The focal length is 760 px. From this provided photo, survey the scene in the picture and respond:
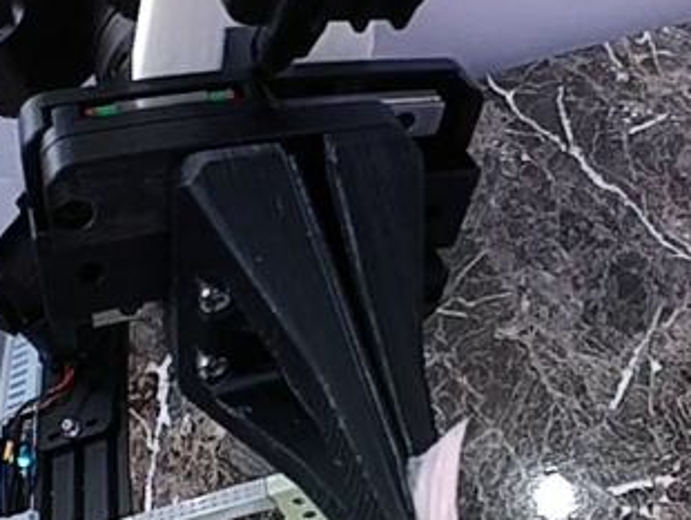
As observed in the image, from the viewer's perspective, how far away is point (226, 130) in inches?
5.54

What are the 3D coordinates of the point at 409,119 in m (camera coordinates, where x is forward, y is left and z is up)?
(0.171, -0.014, 0.032)

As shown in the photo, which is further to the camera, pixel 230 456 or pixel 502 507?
pixel 230 456

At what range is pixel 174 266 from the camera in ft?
0.497

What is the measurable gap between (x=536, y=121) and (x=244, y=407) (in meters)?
0.525

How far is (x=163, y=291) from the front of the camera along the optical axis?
0.558ft

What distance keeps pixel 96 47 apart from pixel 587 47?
1.888ft

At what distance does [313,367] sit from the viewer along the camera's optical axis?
126mm

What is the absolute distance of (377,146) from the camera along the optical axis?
14.7cm

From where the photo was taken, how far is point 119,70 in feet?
0.626

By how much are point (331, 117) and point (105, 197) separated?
0.046m

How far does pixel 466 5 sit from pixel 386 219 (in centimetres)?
60.5

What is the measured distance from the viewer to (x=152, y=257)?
160 mm

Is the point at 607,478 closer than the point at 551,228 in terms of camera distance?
Yes

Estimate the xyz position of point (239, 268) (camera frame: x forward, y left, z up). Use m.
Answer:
(0.130, 0.018, -0.001)

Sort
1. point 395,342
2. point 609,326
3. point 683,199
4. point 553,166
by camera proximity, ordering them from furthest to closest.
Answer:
point 553,166
point 683,199
point 609,326
point 395,342

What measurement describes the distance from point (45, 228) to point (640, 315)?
1.364 feet

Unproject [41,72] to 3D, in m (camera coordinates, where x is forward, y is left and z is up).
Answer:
(0.231, 0.099, 0.062)

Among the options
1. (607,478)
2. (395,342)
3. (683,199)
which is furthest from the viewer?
(683,199)

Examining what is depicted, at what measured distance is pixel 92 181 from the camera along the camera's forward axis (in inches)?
5.24

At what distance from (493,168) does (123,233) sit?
1.614ft

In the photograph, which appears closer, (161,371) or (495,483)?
(495,483)

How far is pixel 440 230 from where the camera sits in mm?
184
